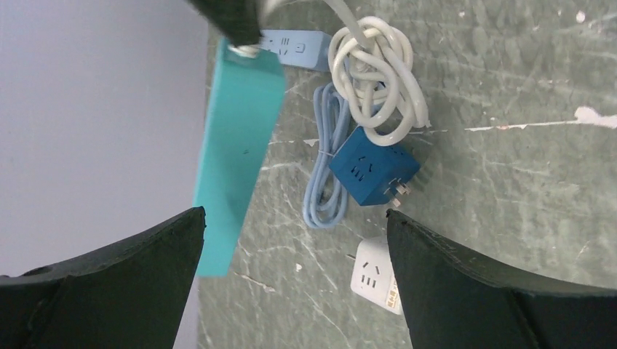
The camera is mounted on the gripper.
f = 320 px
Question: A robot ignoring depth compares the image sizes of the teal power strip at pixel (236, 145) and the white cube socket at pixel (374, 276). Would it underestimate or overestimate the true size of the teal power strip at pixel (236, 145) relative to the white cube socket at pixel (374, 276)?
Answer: overestimate

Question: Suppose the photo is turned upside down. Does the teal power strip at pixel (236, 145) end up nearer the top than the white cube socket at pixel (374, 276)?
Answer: no

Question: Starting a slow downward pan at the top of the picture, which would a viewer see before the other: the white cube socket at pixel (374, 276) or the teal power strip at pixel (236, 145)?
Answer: the teal power strip

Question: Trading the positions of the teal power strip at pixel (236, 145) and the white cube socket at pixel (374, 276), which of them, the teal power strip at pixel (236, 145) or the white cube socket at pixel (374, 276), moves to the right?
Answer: the teal power strip

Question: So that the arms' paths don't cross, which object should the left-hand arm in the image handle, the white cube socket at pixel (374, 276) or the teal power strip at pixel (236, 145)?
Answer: the teal power strip

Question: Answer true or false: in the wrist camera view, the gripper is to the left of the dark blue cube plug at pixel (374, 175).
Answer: true

